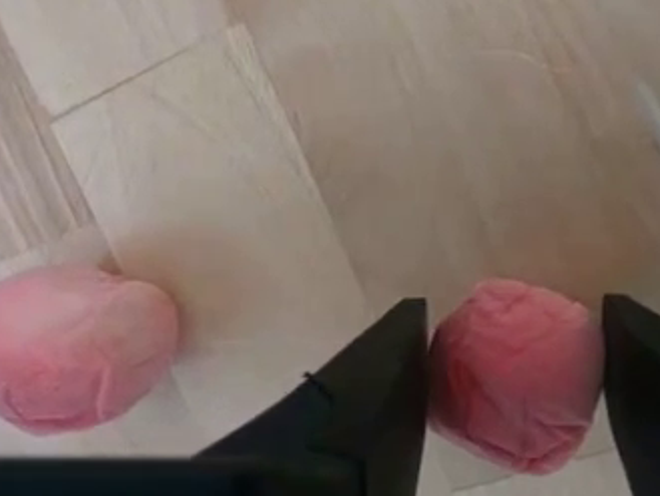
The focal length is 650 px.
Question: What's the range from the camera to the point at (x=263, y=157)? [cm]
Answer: 12.6 cm

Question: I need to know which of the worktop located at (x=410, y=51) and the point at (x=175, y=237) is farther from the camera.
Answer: the point at (x=175, y=237)

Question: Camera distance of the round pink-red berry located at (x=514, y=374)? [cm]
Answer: 9.5 cm

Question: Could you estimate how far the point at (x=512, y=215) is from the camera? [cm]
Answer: 11.1 cm

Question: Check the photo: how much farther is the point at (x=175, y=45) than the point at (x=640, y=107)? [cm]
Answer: 2.8 cm

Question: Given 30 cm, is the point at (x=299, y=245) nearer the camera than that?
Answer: yes

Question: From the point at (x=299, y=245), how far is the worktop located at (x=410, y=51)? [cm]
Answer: 4.2 cm

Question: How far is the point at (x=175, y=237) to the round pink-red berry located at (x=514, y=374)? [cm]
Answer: 7.4 cm

